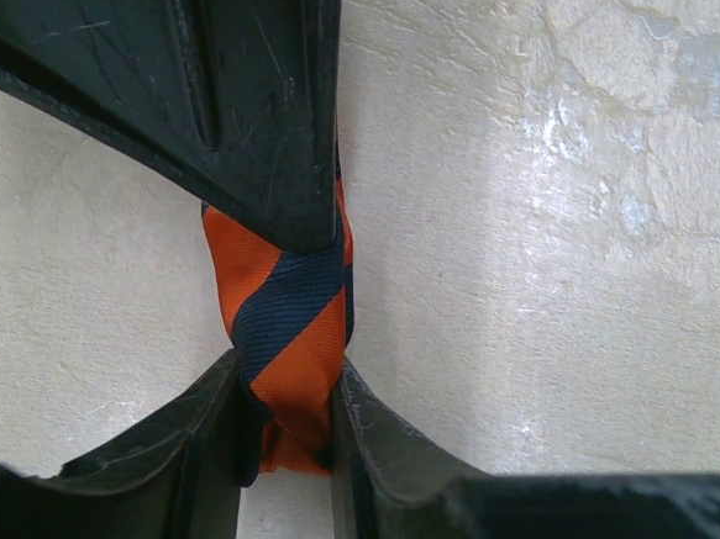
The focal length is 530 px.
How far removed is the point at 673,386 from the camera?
0.519 feet

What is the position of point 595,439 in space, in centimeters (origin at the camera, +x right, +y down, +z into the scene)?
(6.7, 4.9, 15.7)

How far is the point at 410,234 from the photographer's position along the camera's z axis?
156 mm

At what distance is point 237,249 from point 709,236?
13.2cm

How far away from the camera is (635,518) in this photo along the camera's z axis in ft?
0.108

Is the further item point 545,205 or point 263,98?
point 545,205

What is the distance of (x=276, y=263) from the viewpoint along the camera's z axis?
0.406 ft

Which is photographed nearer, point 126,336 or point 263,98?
point 263,98

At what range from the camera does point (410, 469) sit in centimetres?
7.3

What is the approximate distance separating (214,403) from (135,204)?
0.080m

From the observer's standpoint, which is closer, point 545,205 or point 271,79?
point 271,79

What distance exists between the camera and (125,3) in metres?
0.083

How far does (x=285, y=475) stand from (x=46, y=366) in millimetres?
79

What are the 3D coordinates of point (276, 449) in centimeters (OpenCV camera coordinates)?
(-2.0, 4.4, 12.7)

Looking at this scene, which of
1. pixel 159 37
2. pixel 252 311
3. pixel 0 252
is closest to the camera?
pixel 159 37

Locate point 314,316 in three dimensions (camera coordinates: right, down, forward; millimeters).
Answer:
(-10, 10, 118)

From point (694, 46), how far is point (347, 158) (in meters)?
0.103

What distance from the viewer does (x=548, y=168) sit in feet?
0.516

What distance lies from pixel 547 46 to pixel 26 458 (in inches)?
7.74

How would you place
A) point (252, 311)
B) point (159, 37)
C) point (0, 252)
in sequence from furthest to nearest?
point (0, 252), point (252, 311), point (159, 37)

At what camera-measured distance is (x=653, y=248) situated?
15.8cm

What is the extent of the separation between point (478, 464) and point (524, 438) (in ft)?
0.049

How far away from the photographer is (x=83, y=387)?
0.153 meters
